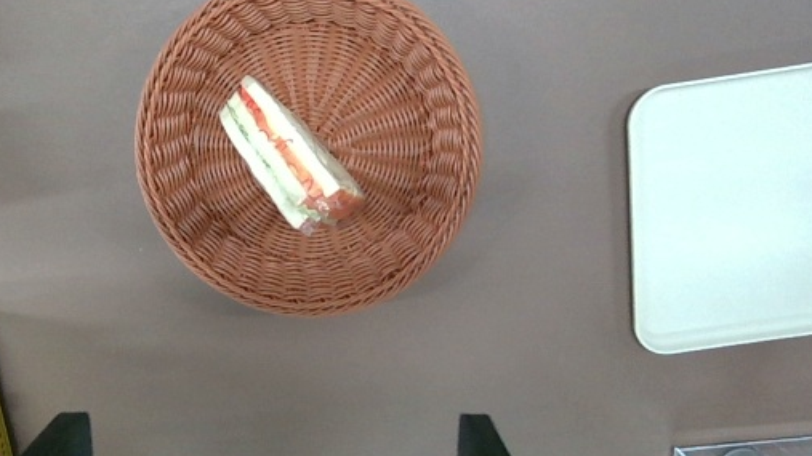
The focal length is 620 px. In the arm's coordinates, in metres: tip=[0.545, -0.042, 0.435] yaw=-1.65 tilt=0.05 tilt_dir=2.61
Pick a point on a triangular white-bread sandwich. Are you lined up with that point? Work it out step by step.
Triangular white-bread sandwich: at (287, 152)
Where the gripper would land: (316, 208)
Error right in the picture ≈ -0.023 m
Error up in the picture ≈ 0.038 m
Picture right, in the arm's axes = (cos(yaw), sin(yaw)) = (cos(-1.65), sin(-1.65)) = (-0.079, -0.997)
Picture up, in the arm's axes = (-sin(yaw), cos(yaw)) = (0.997, -0.079)
Move = error right · picture right + error up · picture up = -0.023 · (-0.079, -0.997) + 0.038 · (0.997, -0.079) = (0.040, 0.020) m
Target = tip + move = (0.545, -0.042) + (0.040, 0.020) = (0.585, -0.022) m
Distance to move = √(0.040² + 0.020²) = 0.045 m
Lined up (within 0.02 m)? 0.045 ≥ 0.02, so no
